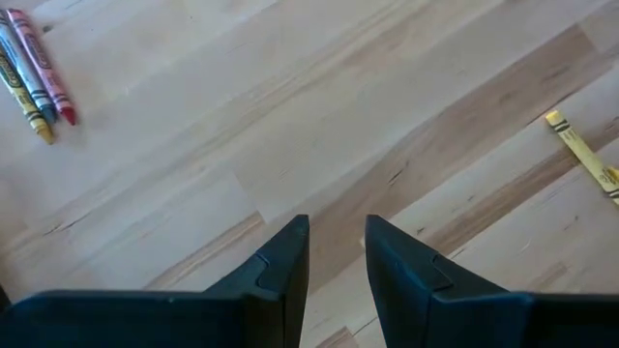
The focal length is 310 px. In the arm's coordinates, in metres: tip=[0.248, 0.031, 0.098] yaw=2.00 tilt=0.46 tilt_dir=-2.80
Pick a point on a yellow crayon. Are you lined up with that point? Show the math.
Yellow crayon: at (604, 173)
Going straight down, the gripper lands at: (320, 221)
Error right in the picture ≈ 0.206 m
Error up in the picture ≈ 0.033 m
Picture right, in the arm's axes = (cos(yaw), sin(yaw)) = (cos(2.00), sin(2.00)) = (-0.416, 0.909)
Picture up, in the arm's axes = (-sin(yaw), cos(yaw)) = (-0.909, -0.416)
Move = error right * picture right + error up * picture up = 0.206 * (-0.416, 0.909) + 0.033 * (-0.909, -0.416) = (-0.116, 0.174) m
Goal = tip + move = (0.248, 0.031) + (-0.116, 0.174) = (0.132, 0.205) m
Length of the move = sqrt((-0.116)^2 + 0.174^2) = 0.209 m
Lined up (within 0.02 m)? 0.209 >= 0.02, so no
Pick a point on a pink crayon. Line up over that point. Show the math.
Pink crayon: at (17, 18)
Going straight down, the gripper lands at: (320, 221)
Error right in the picture ≈ -0.213 m
Error up in the picture ≈ 0.143 m
Picture right, in the arm's axes = (cos(yaw), sin(yaw)) = (cos(2.00), sin(2.00)) = (-0.416, 0.909)
Picture up, in the arm's axes = (-sin(yaw), cos(yaw)) = (-0.909, -0.416)
Move = error right * picture right + error up * picture up = -0.213 * (-0.416, 0.909) + 0.143 * (-0.909, -0.416) = (-0.041, -0.253) m
Goal = tip + move = (0.248, 0.031) + (-0.041, -0.253) = (0.207, -0.222) m
Length of the move = sqrt((-0.041)^2 + (-0.253)^2) = 0.256 m
Lined up before moving (within 0.02 m)? 0.256 >= 0.02, so no
